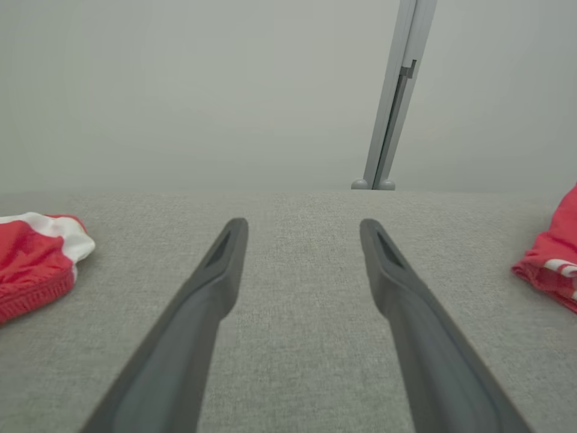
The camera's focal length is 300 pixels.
In terms of distance to the camera, which is greater: the spot at (367, 90) or the spot at (444, 292)?
spot at (367, 90)

Is the spot at (255, 277) at less than 0.4 m from the camera? Yes or no?
Yes.

How much greater is the camera distance to the spot at (176, 121) than to the spot at (334, 278) in m? A rough figure will do. Number only.
0.36

